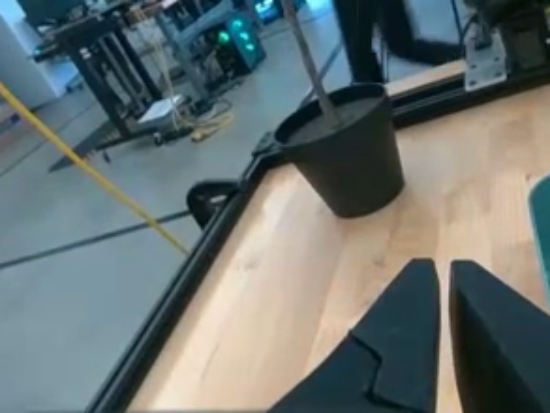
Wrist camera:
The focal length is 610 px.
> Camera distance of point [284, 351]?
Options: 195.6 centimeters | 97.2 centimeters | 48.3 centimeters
48.3 centimeters
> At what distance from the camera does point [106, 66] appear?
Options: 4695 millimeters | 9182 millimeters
4695 millimeters
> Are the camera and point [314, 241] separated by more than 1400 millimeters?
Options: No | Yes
No
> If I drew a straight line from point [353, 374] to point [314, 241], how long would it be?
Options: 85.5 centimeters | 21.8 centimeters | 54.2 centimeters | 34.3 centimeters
54.2 centimeters
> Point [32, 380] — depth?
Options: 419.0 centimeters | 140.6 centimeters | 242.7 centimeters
242.7 centimeters
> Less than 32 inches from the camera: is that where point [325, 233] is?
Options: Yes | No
Yes
